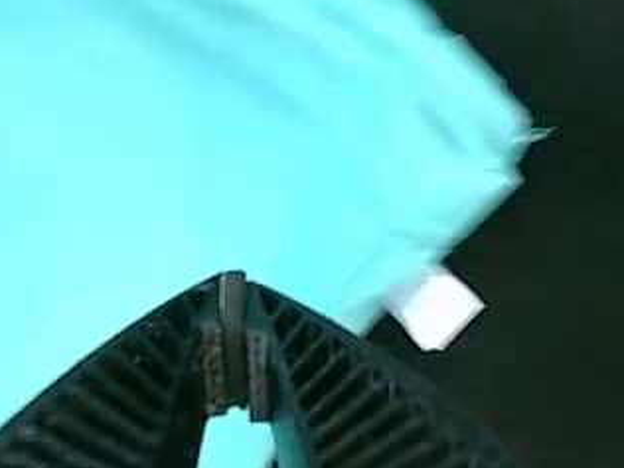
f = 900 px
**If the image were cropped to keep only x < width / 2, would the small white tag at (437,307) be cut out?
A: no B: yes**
B

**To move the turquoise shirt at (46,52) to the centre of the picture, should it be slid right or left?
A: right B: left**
A

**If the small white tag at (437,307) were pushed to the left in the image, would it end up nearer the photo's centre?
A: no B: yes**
B

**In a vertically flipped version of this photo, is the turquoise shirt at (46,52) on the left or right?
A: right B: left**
B

